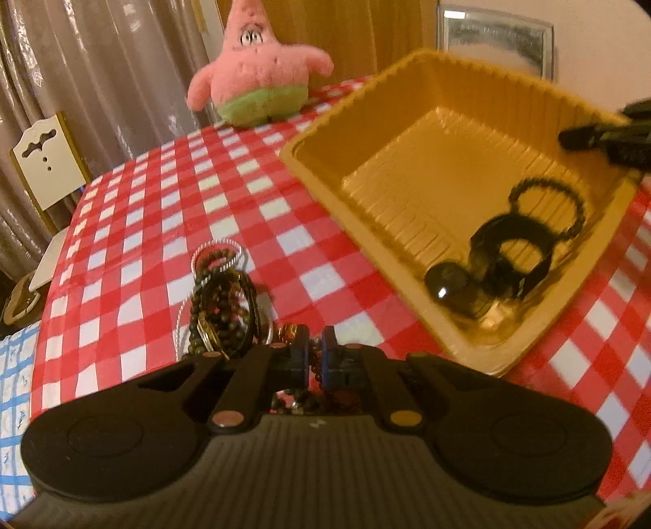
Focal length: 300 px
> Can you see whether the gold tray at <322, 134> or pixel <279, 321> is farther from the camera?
the gold tray at <322, 134>
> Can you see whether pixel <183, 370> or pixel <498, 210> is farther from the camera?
pixel <498, 210>
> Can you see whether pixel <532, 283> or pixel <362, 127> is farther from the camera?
pixel <362, 127>
